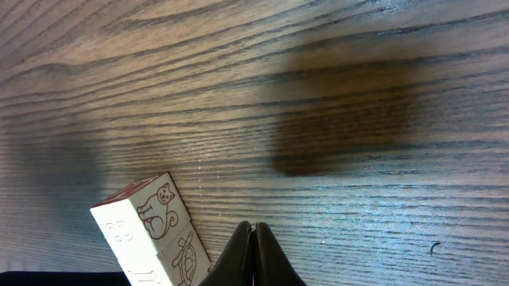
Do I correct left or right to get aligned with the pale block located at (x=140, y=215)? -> left
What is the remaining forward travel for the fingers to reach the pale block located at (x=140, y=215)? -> approx. 2.1 centimetres
